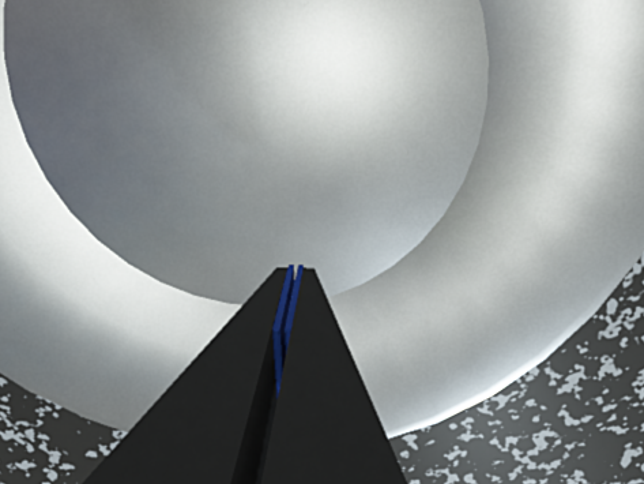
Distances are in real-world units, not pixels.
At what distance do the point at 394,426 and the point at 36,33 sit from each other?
0.480 feet

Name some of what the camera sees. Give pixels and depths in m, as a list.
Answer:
- plate (296, 126): 0.116 m

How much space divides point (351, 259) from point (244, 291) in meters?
0.035

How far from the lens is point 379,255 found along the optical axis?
0.130m

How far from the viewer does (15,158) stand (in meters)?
0.122

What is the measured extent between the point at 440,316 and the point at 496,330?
16mm

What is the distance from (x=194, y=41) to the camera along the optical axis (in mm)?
108

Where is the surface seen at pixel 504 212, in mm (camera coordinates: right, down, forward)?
(50, -8, 118)

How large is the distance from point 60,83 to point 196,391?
0.316 feet

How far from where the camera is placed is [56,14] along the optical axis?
10.7 centimetres

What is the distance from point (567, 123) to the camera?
0.346 ft

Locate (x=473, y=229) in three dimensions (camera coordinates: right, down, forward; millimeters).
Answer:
(43, -3, 122)

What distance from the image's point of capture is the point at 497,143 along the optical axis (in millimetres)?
113

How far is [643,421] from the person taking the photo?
15.7 centimetres

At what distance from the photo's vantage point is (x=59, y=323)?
13.4cm
